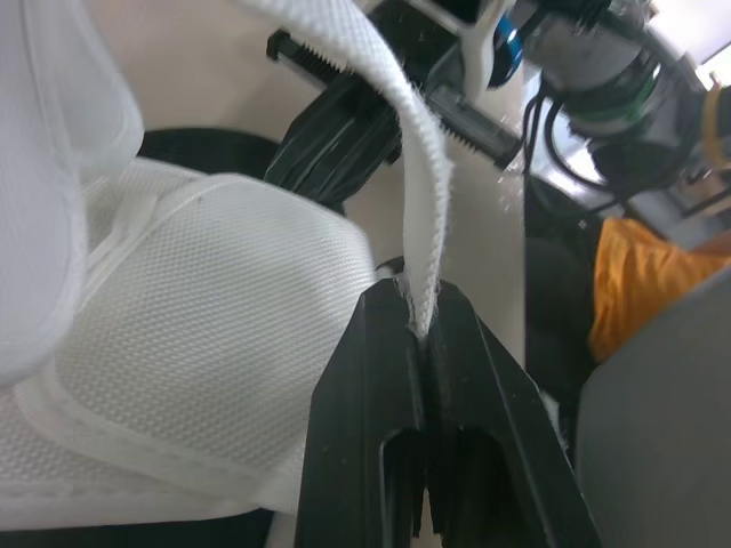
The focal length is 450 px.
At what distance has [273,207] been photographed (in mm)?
132

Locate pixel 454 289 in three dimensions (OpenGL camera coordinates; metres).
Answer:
(0.015, -0.003, -0.078)

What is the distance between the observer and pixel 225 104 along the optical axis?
20.9 cm

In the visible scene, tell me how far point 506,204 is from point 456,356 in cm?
28.6

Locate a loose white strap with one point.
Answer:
(417,172)

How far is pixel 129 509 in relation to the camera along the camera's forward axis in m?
0.086

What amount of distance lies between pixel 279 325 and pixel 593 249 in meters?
0.907

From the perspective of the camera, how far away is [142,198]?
0.379 ft

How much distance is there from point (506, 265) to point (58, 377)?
0.252 m

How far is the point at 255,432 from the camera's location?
0.091m

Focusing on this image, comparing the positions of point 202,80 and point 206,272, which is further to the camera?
point 202,80

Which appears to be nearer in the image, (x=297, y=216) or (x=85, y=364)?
(x=85, y=364)

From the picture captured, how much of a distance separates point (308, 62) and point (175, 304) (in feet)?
0.439

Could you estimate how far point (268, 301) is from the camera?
0.358ft

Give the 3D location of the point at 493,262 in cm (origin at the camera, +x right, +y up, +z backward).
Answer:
(8.1, 0.5, -28.0)

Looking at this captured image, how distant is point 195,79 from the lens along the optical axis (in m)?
0.207

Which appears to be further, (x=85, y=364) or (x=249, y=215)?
(x=249, y=215)

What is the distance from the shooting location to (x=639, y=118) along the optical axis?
0.266 meters
